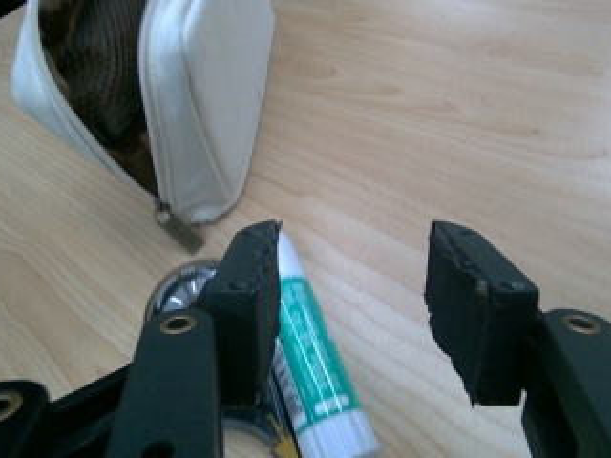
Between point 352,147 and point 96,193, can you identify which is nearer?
point 352,147

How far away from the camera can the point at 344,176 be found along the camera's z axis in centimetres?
22.5

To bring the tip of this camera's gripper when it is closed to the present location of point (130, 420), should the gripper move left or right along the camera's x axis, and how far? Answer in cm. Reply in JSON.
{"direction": "left", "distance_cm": 3.4}

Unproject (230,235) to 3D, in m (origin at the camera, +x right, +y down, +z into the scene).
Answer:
(-0.039, 0.004, 0.220)

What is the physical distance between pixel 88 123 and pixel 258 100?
117mm

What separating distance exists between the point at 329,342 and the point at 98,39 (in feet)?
0.562

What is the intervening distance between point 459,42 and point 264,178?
15.8 centimetres

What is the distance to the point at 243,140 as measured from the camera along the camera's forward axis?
0.234 metres

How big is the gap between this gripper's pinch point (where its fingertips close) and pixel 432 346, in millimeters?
77

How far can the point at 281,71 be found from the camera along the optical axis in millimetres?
294

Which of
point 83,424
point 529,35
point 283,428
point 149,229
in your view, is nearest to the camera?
point 83,424

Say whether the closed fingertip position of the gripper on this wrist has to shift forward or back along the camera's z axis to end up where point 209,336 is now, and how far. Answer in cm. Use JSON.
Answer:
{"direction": "back", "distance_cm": 4.7}

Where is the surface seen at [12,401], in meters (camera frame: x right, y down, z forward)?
(-0.038, 0.023, 0.055)

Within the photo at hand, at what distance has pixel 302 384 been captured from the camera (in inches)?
5.83

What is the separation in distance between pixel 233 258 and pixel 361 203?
13.7 cm

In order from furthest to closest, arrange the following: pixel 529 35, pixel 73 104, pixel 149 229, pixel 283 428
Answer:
pixel 529 35 > pixel 149 229 > pixel 73 104 > pixel 283 428

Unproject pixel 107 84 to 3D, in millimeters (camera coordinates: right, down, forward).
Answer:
(-90, -65, 191)

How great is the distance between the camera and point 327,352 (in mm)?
156

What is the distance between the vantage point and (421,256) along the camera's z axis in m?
0.188

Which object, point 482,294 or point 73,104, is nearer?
point 482,294

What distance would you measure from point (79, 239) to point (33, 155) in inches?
4.14

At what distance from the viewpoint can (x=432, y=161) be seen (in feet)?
0.713

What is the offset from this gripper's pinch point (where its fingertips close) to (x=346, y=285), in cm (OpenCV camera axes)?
(0.6, 1.9, 7.7)

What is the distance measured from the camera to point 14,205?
0.276 m

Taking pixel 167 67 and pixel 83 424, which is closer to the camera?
pixel 83 424

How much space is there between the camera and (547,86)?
22.9cm

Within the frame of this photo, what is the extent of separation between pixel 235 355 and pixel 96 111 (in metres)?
0.152
